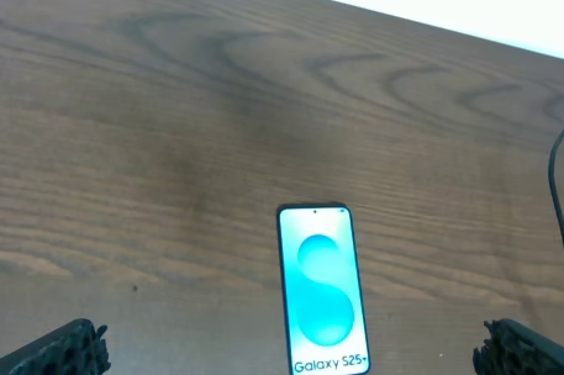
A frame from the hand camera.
What's the approach distance from the fingertips to the phone located at [320, 274]?
236 mm
What lateral offset separates the phone located at [320, 274] from the gripper's fingertips?
29 mm to the right
